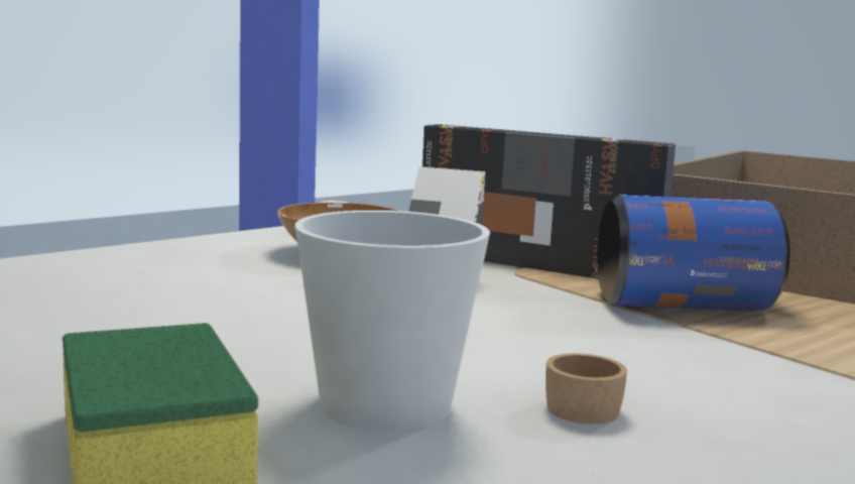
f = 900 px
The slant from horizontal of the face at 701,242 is 68°.
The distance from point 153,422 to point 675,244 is 36.7 centimetres.
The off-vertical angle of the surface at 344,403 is 9°.
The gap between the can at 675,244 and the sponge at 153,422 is 27.8 centimetres.
